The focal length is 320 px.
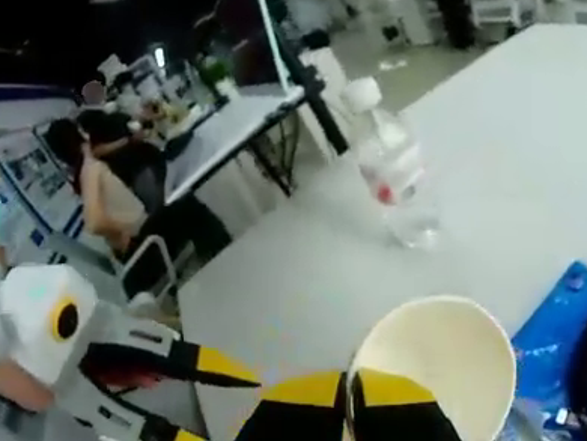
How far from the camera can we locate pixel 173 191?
44.8 centimetres

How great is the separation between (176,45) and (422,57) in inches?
130.68

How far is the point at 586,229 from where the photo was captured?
0.668 ft

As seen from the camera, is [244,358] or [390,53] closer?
[244,358]

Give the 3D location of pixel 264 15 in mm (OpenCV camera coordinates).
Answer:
(-52, -288, 385)

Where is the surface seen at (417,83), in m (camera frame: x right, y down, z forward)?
(1.075, -1.234, 2.503)

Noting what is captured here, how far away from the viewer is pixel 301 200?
51.2 centimetres

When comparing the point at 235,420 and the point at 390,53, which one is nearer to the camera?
the point at 235,420

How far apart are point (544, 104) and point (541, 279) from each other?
1.090 ft

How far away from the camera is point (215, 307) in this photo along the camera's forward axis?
0.424 m

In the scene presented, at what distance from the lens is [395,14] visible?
3.294 metres

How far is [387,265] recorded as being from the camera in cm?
32.0

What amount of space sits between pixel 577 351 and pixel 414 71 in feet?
10.667

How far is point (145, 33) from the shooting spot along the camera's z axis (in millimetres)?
3631

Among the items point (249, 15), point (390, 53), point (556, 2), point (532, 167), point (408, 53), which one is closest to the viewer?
point (532, 167)

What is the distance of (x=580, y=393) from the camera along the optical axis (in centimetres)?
10.7

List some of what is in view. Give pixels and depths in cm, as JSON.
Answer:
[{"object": "blue plastic packet", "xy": [575, 354], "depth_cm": 12.7}]

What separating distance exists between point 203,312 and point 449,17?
322.1cm
